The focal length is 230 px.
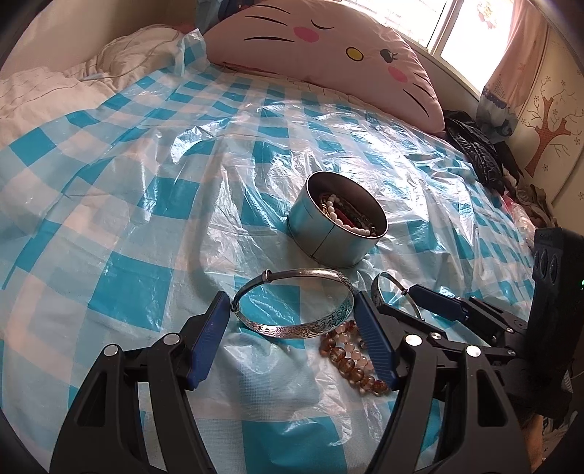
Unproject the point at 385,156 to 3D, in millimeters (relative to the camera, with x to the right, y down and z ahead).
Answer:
(214, -181, 449)

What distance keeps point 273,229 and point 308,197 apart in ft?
0.153

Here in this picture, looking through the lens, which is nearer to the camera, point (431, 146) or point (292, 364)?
point (292, 364)

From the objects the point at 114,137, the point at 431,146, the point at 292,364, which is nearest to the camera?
the point at 292,364

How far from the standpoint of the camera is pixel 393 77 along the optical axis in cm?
65.3

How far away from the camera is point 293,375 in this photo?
0.121 m

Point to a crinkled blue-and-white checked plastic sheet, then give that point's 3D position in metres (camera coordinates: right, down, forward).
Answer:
(128, 285), at (-0.117, 0.035, 0.129)

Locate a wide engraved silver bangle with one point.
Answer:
[292, 328]

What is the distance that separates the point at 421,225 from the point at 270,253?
0.740ft

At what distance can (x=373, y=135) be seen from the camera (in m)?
0.521

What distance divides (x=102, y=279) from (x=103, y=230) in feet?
0.157

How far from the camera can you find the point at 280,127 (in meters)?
0.396

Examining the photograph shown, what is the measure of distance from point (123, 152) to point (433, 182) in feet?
2.097

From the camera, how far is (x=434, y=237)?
276mm

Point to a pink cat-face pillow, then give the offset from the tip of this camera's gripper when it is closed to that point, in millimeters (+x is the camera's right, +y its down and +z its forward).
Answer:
(328, 47), offset (140, -735, 466)

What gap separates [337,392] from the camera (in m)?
0.122

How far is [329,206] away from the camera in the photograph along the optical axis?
0.799ft

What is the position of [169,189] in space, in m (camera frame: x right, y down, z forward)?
(-0.128, -0.051, 0.209)

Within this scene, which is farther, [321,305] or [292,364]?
[321,305]

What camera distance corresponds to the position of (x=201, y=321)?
8.7 cm
